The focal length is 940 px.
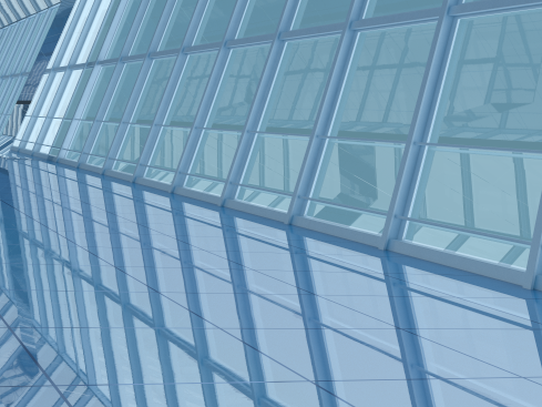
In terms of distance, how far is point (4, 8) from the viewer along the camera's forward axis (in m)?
29.6

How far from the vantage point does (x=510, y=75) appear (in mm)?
43799

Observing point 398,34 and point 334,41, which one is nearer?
point 334,41

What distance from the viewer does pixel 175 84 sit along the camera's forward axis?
1669cm

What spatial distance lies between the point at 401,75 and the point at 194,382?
36.2 m

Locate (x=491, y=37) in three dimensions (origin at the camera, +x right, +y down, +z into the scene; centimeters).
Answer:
(999, -707, 4321)

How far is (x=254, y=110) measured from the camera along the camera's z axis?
1304 centimetres

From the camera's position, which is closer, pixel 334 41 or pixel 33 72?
pixel 33 72

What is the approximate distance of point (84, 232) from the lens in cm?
866

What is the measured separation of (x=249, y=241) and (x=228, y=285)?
2654 millimetres

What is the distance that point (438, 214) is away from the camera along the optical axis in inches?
1614

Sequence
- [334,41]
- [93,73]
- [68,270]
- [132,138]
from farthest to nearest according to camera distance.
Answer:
[334,41] → [132,138] → [93,73] → [68,270]

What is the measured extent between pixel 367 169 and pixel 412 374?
110 feet

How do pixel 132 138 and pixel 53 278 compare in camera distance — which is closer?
pixel 53 278

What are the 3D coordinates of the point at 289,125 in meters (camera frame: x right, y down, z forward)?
(0.69, -2.59, 34.77)

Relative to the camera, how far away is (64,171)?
18351 mm

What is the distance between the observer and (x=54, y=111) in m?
22.4

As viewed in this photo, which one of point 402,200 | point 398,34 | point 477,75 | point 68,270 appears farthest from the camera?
point 477,75

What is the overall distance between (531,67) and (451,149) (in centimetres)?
671

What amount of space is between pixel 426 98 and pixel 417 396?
562 cm

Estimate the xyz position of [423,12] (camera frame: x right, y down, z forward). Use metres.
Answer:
(1.61, -1.87, 9.88)

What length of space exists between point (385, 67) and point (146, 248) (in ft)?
104

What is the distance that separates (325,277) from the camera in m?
7.16
